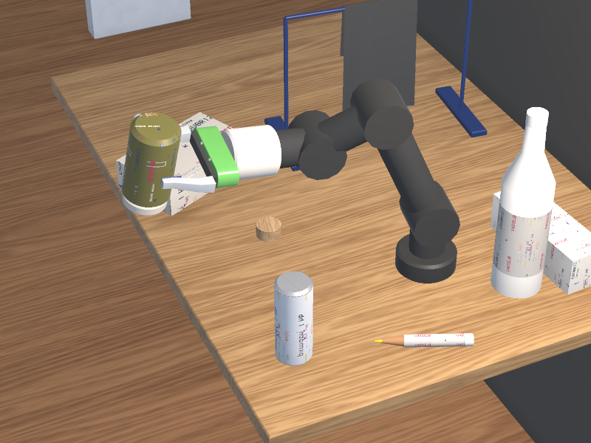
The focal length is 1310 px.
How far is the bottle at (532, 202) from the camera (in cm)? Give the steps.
Physical size ≈ 7.5 cm
Edge pixels: (499, 199), (552, 205)
Size in pixels = √((552 - 499)² + (205 - 199)²) = 53 px
Distance from the camera = focal length · physical size / size in pixels = 1310 · 7.5 / 53 = 185.4 cm
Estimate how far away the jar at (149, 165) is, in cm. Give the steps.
Physical size ≈ 14.6 cm
Edge pixels: (141, 214), (158, 113)
Size in pixels = √((158 - 141)² + (214 - 113)²) = 102 px
Distance from the camera = focal length · physical size / size in pixels = 1310 · 14.6 / 102 = 187.5 cm
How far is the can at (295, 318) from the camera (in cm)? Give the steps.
Physical size ≈ 5.2 cm
Edge pixels: (274, 318), (312, 318)
Size in pixels = 312 - 274 = 38 px
Distance from the camera = focal length · physical size / size in pixels = 1310 · 5.2 / 38 = 179.3 cm
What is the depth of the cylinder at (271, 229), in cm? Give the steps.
Physical size ≈ 3.8 cm
Edge pixels: (256, 229), (281, 229)
Size in pixels = 281 - 256 = 25 px
Distance from the camera = focal length · physical size / size in pixels = 1310 · 3.8 / 25 = 199.1 cm
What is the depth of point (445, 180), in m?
2.188
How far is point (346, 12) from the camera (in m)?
2.147
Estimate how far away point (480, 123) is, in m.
2.307
